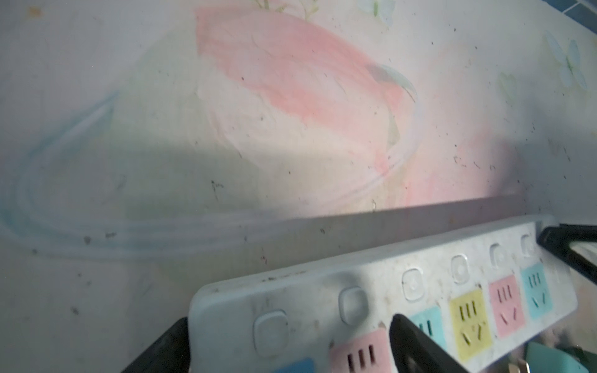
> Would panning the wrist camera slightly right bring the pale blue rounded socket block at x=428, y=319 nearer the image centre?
yes
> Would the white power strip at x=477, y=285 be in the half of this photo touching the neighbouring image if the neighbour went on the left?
no
